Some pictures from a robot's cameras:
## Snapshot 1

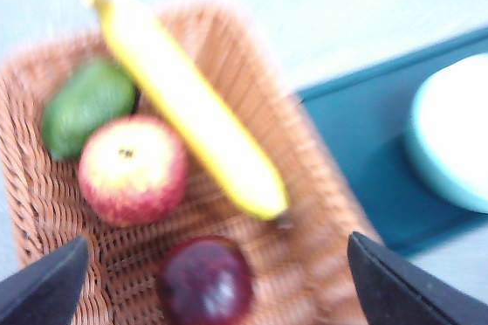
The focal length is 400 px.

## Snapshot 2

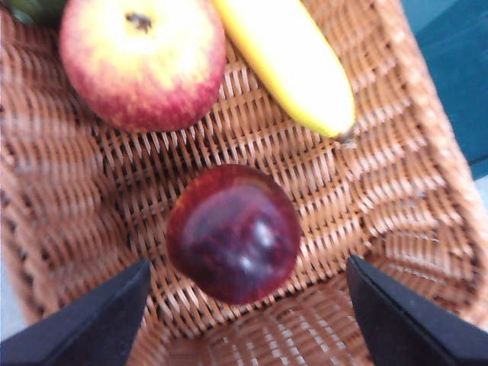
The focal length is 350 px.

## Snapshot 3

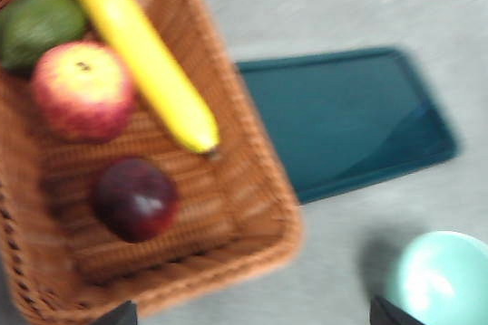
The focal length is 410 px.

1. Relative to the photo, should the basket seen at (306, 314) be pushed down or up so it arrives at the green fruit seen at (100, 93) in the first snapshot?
up
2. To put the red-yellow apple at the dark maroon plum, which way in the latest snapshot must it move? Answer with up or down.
down
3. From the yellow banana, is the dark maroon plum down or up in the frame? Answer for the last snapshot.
down
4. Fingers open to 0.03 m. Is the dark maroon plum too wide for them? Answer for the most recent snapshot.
Yes.
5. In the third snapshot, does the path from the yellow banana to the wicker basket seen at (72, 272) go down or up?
down
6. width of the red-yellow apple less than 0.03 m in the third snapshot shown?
No.
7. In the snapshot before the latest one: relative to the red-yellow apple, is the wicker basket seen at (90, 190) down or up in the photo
down
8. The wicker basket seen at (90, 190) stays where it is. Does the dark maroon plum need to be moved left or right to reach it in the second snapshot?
left
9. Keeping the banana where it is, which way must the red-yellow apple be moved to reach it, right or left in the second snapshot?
right
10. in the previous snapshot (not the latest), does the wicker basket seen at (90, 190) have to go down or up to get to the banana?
up
